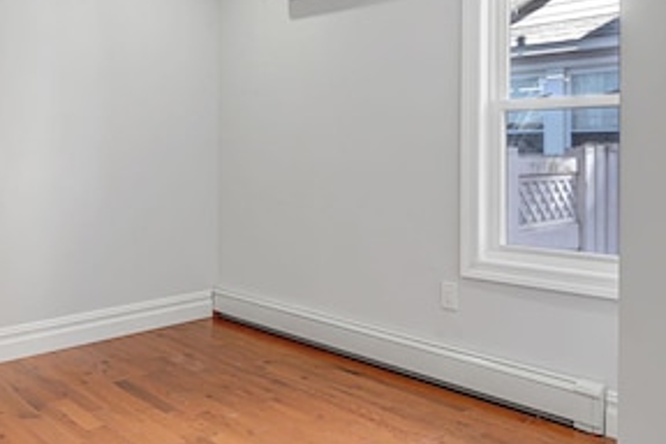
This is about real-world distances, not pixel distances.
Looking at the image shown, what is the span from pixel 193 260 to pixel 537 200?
7.19ft

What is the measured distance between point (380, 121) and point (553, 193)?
35.2 inches

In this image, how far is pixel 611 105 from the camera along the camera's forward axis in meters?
2.86

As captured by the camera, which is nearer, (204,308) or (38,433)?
(38,433)

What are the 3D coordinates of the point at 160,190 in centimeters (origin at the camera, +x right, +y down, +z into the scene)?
(-109, -20, 407)

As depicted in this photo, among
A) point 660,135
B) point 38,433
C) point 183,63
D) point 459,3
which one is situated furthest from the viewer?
point 183,63

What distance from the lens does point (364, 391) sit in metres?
3.20

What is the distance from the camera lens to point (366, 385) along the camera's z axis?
10.8 feet

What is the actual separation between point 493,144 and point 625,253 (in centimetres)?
135

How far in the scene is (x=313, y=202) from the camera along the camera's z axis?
3825 millimetres

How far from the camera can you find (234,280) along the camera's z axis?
4.34m

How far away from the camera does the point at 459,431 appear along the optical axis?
2816mm

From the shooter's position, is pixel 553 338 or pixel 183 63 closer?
pixel 553 338

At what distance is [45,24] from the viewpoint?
3344mm

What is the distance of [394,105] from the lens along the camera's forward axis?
3393 millimetres

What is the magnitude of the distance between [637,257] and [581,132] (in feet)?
4.17

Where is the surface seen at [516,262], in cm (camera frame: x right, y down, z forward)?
(79, 16, 311)

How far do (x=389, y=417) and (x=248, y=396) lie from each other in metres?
0.63

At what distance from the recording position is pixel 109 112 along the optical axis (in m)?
3.73

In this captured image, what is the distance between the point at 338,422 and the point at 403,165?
4.17ft

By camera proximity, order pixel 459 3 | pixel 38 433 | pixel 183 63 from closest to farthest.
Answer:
1. pixel 38 433
2. pixel 459 3
3. pixel 183 63

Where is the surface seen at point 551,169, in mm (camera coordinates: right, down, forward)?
(941, -247, 3089)

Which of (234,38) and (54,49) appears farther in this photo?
(234,38)
